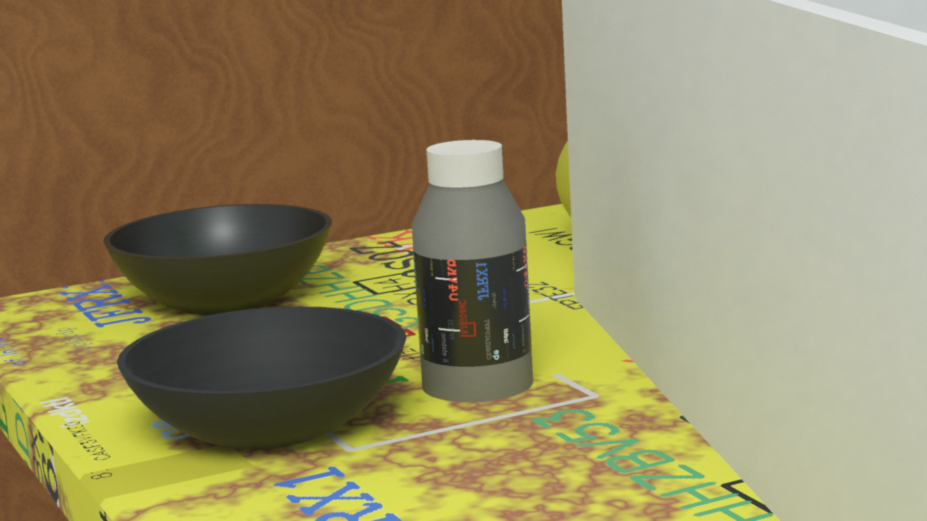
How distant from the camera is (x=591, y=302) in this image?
82.8cm

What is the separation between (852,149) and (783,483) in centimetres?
13.5

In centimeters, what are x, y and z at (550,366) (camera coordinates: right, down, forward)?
(3.7, 4.5, 76.1)

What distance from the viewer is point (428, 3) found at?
1.245m

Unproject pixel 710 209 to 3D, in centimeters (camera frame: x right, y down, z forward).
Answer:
(8.7, -1.8, 63.2)

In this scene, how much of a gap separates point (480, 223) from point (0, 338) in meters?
0.273

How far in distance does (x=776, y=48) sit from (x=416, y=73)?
71.8 cm

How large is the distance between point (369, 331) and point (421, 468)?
93 millimetres

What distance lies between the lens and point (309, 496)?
0.634 meters

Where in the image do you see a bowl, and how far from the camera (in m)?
(219, 236), 0.932 m

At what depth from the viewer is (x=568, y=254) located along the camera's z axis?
3.093ft

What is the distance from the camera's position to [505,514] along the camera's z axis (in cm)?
60.7

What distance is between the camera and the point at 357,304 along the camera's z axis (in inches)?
34.34

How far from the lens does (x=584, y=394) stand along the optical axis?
724 mm

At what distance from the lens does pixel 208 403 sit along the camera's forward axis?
650 mm

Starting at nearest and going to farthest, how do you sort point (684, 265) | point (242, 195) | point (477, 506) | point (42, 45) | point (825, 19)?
point (825, 19) → point (477, 506) → point (684, 265) → point (42, 45) → point (242, 195)

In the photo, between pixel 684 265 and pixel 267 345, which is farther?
pixel 267 345

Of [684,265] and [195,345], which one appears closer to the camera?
[684,265]
